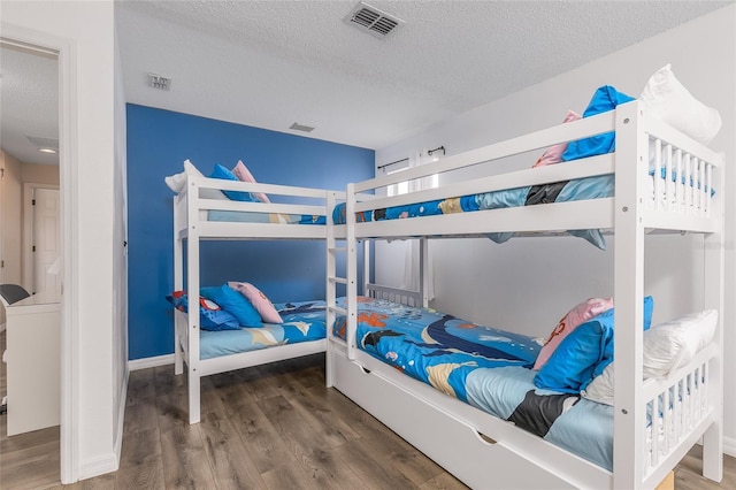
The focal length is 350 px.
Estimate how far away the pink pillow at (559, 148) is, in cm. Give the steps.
Edges: (574, 111), (537, 167)
True size ≈ 26.5 cm
Size in the image = √((574 − 537)² + (167 − 111)²) = 67 px
Distance = focal length × true size ÷ size in the image = 350 × 26.5 ÷ 67 = 138.4 cm
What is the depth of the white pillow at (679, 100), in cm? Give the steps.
Edges: (648, 80), (710, 142)
True size ≈ 32.0 cm
Size in the image = √((710 − 648)² + (142 − 80)²) = 88 px
Distance = focal length × true size ÷ size in the image = 350 × 32.0 ÷ 88 = 127.3 cm
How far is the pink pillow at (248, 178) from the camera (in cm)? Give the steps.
Edges: (237, 161), (268, 203)
True size ≈ 38.2 cm
Size in the image = √((268 − 237)² + (203 − 161)²) = 52 px
Distance = focal length × true size ÷ size in the image = 350 × 38.2 ÷ 52 = 257.1 cm
